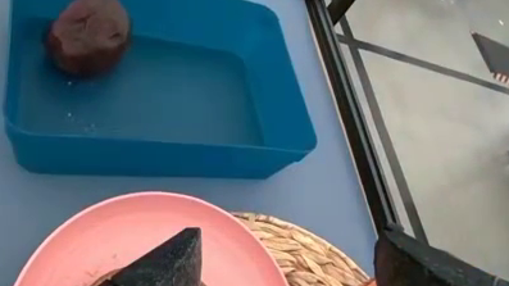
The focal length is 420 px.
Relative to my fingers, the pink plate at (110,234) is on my left.
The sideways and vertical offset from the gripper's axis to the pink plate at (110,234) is 10.7 cm left and 8.9 cm down.
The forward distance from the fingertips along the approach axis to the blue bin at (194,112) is 31.4 cm.
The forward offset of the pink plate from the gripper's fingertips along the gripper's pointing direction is 16.4 cm.
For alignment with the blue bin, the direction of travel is left.
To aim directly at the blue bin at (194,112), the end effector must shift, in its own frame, down.
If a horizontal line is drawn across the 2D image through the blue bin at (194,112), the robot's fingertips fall below it.
